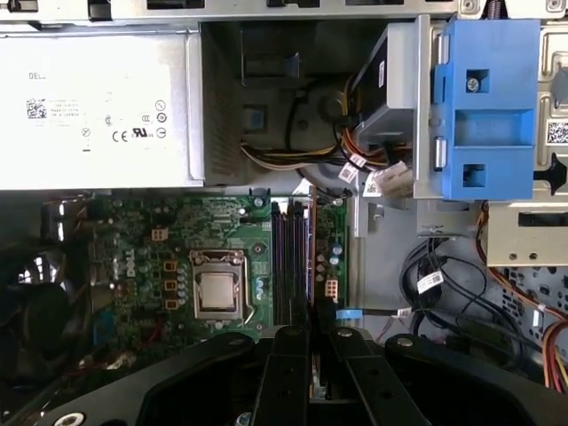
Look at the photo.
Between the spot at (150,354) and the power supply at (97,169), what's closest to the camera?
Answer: The power supply at (97,169).
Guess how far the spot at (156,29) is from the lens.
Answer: 17 cm.
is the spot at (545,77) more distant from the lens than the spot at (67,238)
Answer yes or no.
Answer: No.
